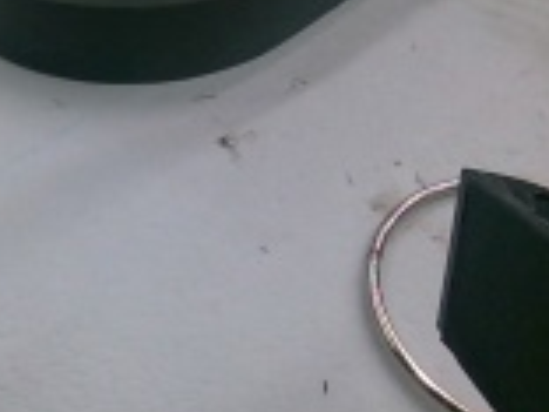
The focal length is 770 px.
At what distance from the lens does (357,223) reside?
8.86 inches

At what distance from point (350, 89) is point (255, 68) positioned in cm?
3.3

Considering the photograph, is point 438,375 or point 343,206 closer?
point 438,375

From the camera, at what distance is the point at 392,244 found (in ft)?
0.726

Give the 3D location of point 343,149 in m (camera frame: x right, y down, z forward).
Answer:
(0.020, -0.017, 0.245)

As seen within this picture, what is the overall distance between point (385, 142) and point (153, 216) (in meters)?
0.079

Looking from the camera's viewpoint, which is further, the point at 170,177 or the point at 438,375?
the point at 170,177

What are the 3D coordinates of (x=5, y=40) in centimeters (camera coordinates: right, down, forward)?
(-9.3, -5.7, 25.2)

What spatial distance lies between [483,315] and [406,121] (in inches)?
6.23

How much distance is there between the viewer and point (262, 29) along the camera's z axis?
0.267 metres

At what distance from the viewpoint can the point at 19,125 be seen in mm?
239

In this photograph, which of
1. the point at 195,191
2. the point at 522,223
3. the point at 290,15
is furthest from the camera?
the point at 290,15

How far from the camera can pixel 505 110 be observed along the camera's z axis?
0.266 metres

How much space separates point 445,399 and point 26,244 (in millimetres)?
114

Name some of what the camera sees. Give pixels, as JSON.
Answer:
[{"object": "ring", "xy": [409, 318]}]

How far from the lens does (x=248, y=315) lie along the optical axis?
0.199 m

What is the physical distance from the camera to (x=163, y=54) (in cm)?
25.1

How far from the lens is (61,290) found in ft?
0.645
